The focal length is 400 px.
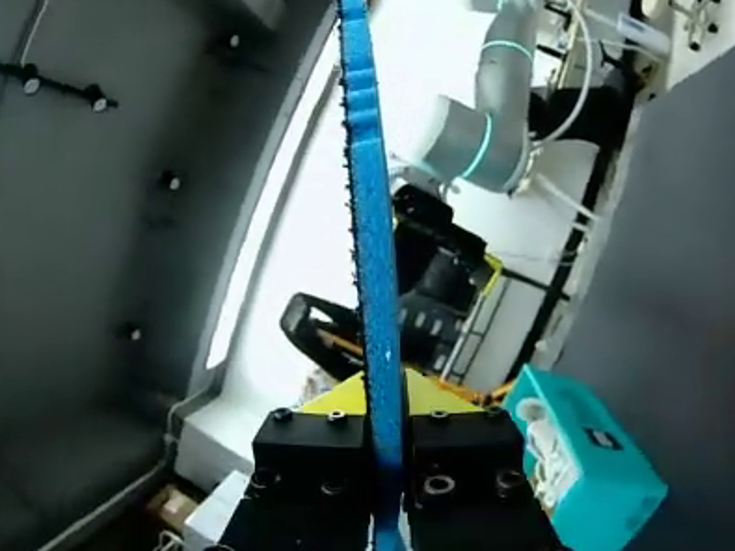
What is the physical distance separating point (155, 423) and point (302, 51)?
12.552 feet

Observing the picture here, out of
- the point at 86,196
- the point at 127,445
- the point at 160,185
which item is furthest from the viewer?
the point at 127,445

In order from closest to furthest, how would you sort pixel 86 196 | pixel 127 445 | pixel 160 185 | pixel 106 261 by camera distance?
pixel 86 196 → pixel 106 261 → pixel 160 185 → pixel 127 445

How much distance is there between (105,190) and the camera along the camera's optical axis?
7.455 ft

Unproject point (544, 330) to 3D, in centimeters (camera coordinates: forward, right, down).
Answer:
(308.0, 148.0, 50.0)

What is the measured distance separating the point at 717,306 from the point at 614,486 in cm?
26.2

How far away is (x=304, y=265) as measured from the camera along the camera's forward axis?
3.430m

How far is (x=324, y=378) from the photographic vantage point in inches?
138.26

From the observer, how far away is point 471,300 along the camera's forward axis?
275.3cm

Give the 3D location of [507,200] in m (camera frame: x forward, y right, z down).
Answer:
(3.016, 1.135, -0.597)

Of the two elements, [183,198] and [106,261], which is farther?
[183,198]

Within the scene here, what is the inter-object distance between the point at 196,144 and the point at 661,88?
3.774 m

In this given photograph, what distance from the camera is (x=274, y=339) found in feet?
11.788

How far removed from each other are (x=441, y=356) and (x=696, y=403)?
8.283ft

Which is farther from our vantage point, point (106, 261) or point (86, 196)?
point (106, 261)

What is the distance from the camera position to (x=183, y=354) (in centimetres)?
341.9

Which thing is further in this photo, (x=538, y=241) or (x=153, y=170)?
(x=538, y=241)

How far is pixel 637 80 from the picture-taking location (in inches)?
68.61

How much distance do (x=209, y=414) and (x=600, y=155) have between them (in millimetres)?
4292

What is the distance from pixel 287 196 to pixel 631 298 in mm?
3130

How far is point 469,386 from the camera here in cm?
325.8

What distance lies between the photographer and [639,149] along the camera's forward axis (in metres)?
0.736

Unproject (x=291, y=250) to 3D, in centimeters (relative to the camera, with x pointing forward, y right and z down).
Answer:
(344.7, -67.7, -21.4)
